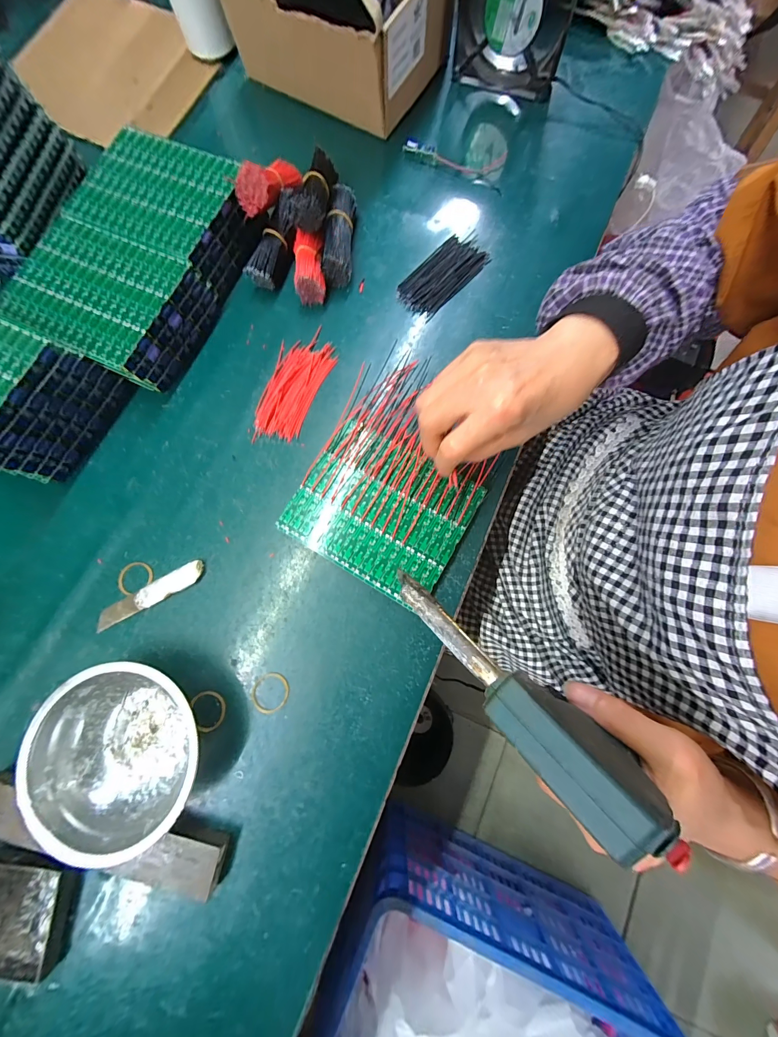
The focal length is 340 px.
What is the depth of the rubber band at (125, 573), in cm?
30.7
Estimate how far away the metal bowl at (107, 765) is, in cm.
26.0
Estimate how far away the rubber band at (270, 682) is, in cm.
28.3
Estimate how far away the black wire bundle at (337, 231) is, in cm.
36.2
